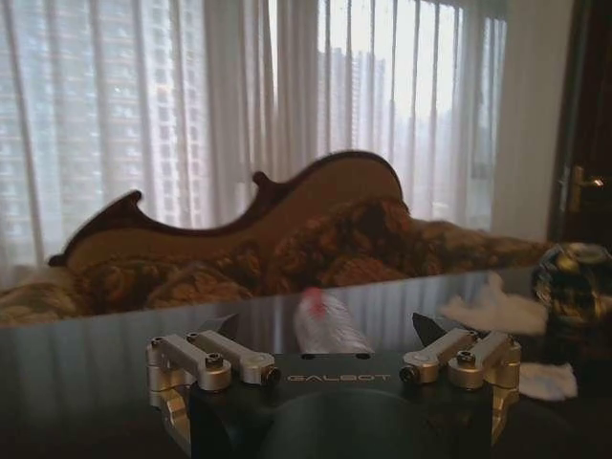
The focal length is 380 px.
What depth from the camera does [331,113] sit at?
2.547 m

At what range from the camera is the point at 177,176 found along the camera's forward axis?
2.236 meters

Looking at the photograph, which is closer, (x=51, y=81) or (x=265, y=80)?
(x=51, y=81)

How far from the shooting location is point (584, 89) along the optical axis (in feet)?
6.284

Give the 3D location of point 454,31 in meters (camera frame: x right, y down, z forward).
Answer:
(1.085, -1.503, 2.785)

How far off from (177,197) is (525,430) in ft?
7.288

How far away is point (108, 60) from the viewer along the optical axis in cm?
201.5

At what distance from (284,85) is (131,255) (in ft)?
4.880

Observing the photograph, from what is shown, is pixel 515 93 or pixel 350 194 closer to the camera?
pixel 350 194

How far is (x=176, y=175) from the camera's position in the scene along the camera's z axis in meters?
2.233

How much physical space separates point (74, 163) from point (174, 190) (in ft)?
1.760

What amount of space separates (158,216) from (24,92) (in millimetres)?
894

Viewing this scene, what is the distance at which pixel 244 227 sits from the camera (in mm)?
1772

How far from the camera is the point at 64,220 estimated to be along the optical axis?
2058mm

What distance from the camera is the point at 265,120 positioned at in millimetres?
2381

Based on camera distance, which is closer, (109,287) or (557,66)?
(109,287)

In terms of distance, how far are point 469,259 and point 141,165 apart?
5.911 feet

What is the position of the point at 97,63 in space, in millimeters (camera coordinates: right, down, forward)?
(-1133, -908, 2000)

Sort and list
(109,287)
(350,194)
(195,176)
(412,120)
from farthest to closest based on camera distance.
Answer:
(412,120) > (195,176) > (350,194) > (109,287)

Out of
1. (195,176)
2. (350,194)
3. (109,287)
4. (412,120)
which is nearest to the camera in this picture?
(109,287)

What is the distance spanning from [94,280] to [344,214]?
1041mm

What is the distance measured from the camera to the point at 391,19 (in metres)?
2.593

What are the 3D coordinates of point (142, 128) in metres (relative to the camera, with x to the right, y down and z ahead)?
(-0.946, -0.594, 2.127)
